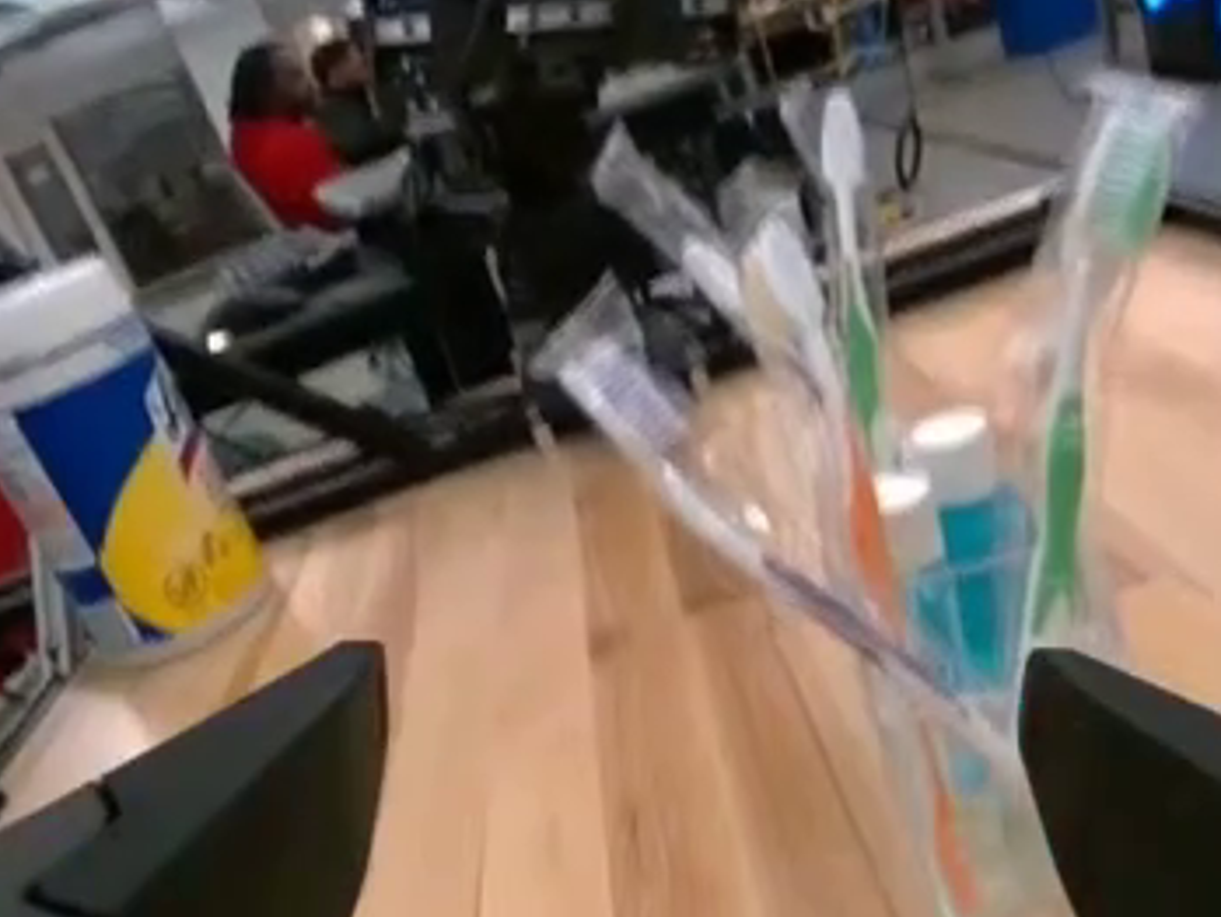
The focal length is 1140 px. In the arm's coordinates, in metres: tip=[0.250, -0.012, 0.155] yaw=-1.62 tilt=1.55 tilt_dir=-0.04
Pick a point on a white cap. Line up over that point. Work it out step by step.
White cap: at (953, 439)
Where the gripper would land: below the picture
Offset right in the picture ≈ 0.069 m
Offset up in the picture ≈ 0.218 m
Picture right, in the arm's axes = (cos(yaw), sin(yaw)) = (cos(-1.62), sin(-1.62)) = (-0.049, -0.999)
Picture up, in the arm's axes = (-sin(yaw), cos(yaw)) = (0.999, -0.049)
Move = offset right * picture right + offset up * picture up = 0.069 * (-0.049, -0.999) + 0.218 * (0.999, -0.049) = (0.214, -0.080) m
Goal = tip + move = (0.250, -0.012) + (0.214, -0.080) = (0.464, -0.092) m
Distance to move = sqrt(0.214^2 + (-0.080)^2) = 0.228 m
Lined up to begin with (within 0.02 m)? 0.228 >= 0.02, so no
